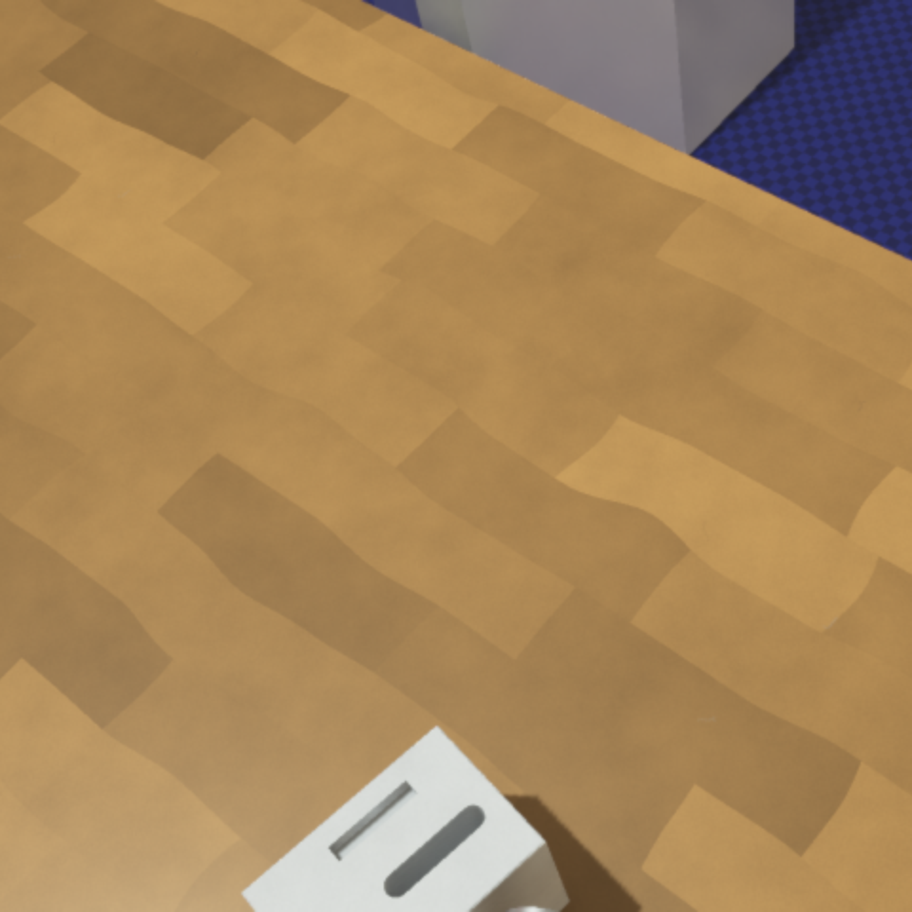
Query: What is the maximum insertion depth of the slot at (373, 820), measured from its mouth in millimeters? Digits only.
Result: 5
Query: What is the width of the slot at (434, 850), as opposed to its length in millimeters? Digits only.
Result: 7
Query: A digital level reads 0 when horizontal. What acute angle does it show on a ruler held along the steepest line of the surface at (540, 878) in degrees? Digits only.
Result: 90
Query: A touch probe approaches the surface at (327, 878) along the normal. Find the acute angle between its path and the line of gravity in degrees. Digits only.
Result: 0
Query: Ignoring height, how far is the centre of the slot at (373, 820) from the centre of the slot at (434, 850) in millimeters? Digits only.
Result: 21
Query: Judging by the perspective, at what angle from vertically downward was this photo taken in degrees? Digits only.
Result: 36
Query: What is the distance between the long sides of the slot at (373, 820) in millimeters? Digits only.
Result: 6
